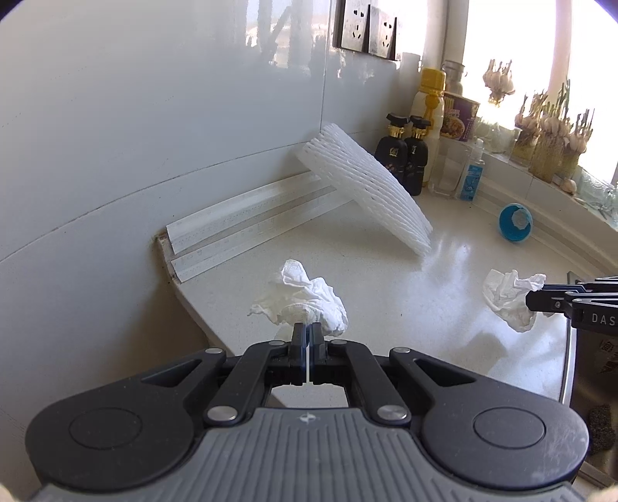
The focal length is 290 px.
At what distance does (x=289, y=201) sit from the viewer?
35.2 cm

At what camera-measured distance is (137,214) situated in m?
0.212

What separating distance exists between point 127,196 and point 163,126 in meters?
0.065

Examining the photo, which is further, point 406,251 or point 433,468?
point 406,251

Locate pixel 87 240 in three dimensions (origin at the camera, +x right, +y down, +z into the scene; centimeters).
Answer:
(-18.5, -1.5, 18.1)

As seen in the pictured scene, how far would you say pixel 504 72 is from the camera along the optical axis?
0.378m

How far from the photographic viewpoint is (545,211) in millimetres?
421

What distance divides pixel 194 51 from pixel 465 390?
27.5 centimetres

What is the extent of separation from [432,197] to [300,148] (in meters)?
0.305

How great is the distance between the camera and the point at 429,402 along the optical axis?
0.062 metres

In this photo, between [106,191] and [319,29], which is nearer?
[106,191]

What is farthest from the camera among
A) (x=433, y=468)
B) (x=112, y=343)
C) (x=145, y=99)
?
(x=112, y=343)

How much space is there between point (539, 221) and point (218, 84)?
0.597 metres

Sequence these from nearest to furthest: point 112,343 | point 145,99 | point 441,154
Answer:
point 145,99 → point 112,343 → point 441,154

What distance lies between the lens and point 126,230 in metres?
0.209

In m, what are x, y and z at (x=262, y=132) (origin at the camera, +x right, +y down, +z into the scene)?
(-0.051, -0.135, 0.280)

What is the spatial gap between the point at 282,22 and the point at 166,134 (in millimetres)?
169

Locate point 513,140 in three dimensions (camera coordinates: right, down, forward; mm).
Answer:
(425, -248, 444)

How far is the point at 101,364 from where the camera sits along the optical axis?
0.756 feet

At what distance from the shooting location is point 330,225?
1.265 feet

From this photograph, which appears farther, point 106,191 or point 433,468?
point 106,191

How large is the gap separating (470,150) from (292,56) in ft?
1.278

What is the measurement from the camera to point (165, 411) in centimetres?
5.4
